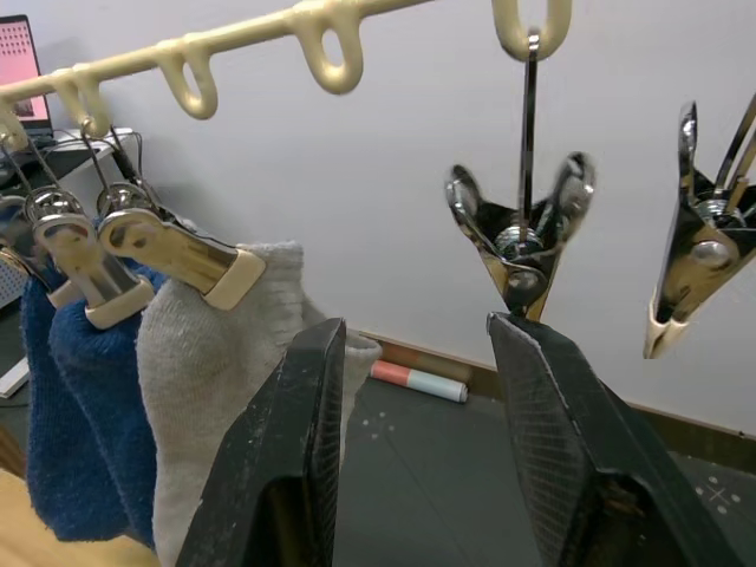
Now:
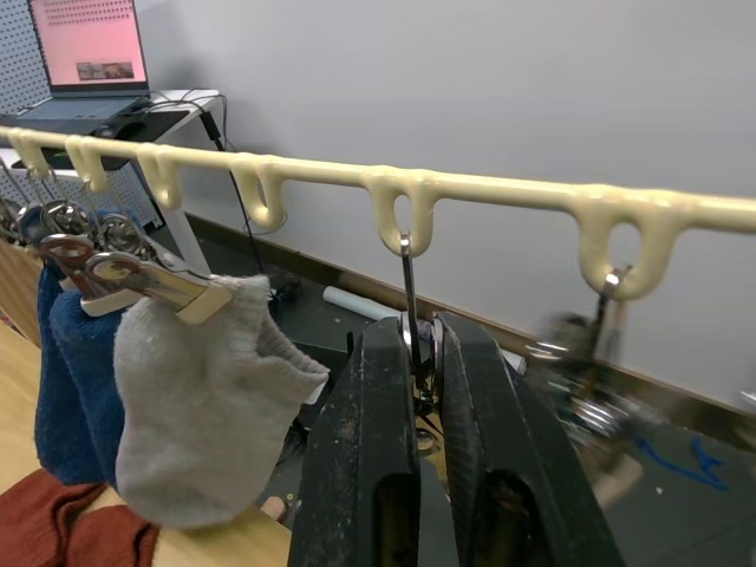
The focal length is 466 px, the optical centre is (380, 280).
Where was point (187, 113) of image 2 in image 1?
[97, 152]
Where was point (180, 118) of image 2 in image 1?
[89, 157]
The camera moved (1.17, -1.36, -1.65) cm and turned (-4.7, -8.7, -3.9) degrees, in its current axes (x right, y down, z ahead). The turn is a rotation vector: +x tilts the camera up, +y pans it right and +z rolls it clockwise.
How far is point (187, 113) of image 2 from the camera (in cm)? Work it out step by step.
Same point in image 1: (97, 152)
Lens distortion: small
With the camera's turn undone = (97, 152) rotated by (4.7, 8.7, 3.9) degrees = (190, 105)
Shift in y = 105 - 113 = -8 px, too small to triangulate
Depth ≈ 103.7 cm
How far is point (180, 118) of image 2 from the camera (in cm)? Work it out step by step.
Same point in image 1: (89, 157)
Lens distortion: small
With the camera's turn undone = (89, 157) rotated by (4.7, 8.7, 3.9) degrees = (183, 110)
Shift in y = 110 - 118 = -8 px, too small to triangulate
Depth ≈ 101.6 cm
